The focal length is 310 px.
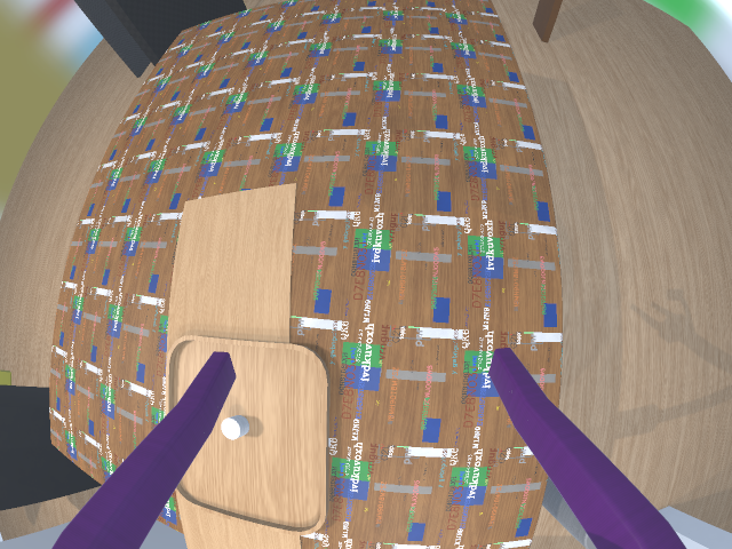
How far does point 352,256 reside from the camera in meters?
0.436

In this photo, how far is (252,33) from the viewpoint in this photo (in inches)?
25.25

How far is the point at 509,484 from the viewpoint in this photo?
329 mm

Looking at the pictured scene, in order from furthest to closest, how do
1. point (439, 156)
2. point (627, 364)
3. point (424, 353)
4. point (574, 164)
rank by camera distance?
1. point (574, 164)
2. point (627, 364)
3. point (439, 156)
4. point (424, 353)

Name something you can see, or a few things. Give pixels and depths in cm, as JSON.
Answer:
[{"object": "tray", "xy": [276, 440], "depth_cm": 37.5}, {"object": "cylinder", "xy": [235, 427], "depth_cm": 35.8}]

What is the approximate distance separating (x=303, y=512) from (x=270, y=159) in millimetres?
568

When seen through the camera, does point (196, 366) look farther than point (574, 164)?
No

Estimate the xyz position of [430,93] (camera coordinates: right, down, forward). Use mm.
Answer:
(122, -341, 505)

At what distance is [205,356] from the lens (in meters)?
0.416

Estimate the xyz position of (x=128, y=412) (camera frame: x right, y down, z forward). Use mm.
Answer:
(-434, 252, 409)

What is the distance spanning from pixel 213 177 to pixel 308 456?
1.620ft

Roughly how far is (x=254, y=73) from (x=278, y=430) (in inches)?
28.43

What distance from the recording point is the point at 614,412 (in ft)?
2.838

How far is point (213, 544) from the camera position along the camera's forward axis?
0.333m

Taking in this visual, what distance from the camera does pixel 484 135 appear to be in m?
0.469

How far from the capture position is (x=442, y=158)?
464 mm

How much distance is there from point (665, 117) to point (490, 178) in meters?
2.161

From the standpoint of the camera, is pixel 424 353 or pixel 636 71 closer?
pixel 424 353
